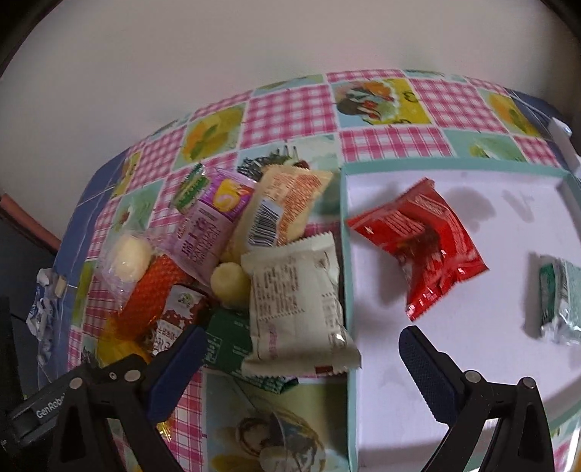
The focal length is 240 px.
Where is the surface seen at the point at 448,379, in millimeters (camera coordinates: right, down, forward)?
(54, 47, 55)

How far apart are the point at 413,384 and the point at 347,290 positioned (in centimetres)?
7.9

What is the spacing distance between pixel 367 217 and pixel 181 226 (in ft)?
0.492

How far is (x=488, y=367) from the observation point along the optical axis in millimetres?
99

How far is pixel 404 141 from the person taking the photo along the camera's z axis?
0.219m

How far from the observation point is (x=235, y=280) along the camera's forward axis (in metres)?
0.155

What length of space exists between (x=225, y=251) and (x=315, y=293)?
8.9 cm

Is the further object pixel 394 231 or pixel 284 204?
pixel 284 204

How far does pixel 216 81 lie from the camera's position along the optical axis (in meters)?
0.344

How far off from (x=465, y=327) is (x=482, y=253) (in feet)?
0.203

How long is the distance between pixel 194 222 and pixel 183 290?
5.8cm

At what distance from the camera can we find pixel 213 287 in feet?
0.516

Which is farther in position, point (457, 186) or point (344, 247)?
point (457, 186)

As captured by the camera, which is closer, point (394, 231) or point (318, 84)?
point (394, 231)

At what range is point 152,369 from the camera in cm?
6.3

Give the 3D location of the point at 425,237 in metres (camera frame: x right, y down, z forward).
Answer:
(0.076, -0.001, 0.118)

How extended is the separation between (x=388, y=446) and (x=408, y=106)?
35.1 centimetres

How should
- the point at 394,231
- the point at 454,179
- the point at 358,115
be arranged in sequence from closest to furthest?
the point at 394,231, the point at 454,179, the point at 358,115

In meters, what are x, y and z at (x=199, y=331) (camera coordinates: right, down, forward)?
(-0.041, 0.042, 0.093)

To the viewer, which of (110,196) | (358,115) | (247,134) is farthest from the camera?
(110,196)

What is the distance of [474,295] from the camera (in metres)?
0.128

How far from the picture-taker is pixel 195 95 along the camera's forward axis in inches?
14.38

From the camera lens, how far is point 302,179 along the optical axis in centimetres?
17.8
